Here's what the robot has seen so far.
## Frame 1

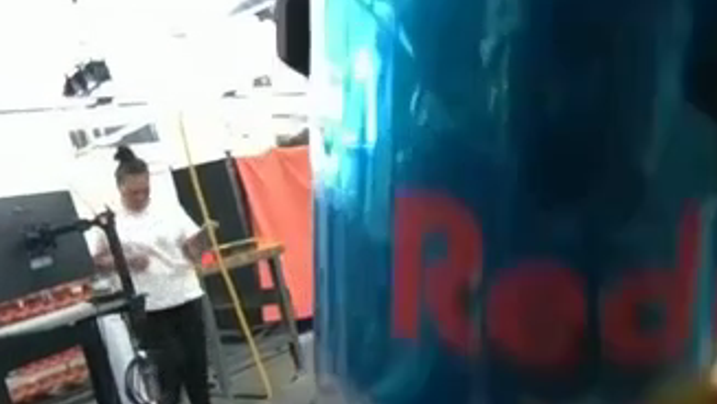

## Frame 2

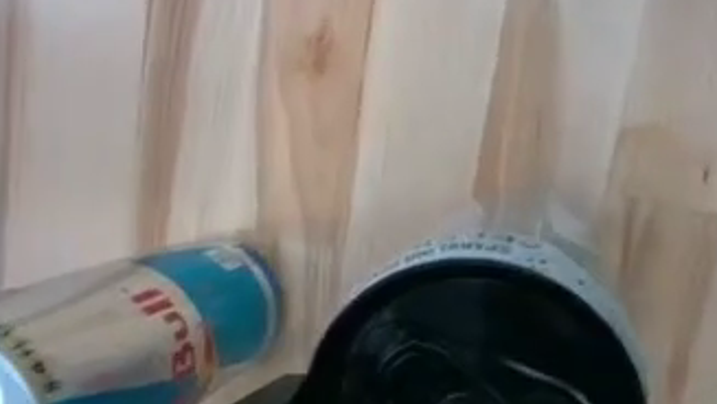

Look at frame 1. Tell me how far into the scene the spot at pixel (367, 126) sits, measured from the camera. ~75mm
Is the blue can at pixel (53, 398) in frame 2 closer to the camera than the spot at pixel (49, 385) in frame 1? Yes
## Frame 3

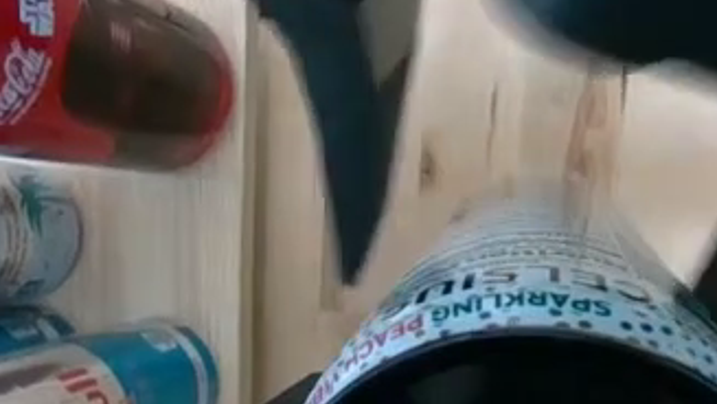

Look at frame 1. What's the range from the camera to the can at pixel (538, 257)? ~69mm
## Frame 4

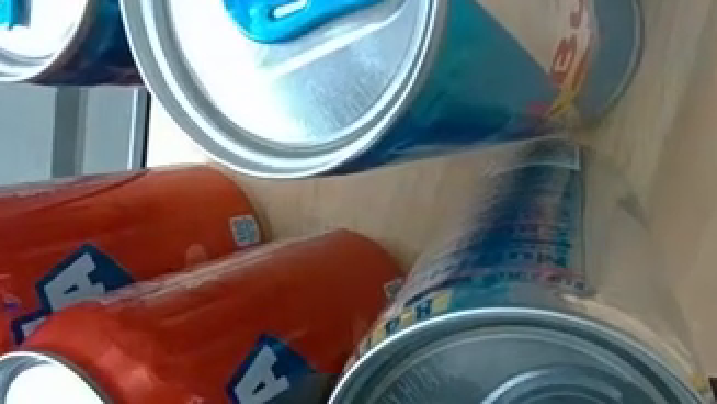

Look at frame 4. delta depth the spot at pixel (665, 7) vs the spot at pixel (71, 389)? ~37mm
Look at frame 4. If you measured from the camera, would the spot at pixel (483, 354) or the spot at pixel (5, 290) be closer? The spot at pixel (483, 354)
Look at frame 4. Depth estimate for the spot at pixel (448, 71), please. ~94mm
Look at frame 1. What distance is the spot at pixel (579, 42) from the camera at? ~65mm
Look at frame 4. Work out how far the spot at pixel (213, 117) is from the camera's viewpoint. ~107mm
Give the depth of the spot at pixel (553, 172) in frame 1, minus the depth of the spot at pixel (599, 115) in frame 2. -176mm
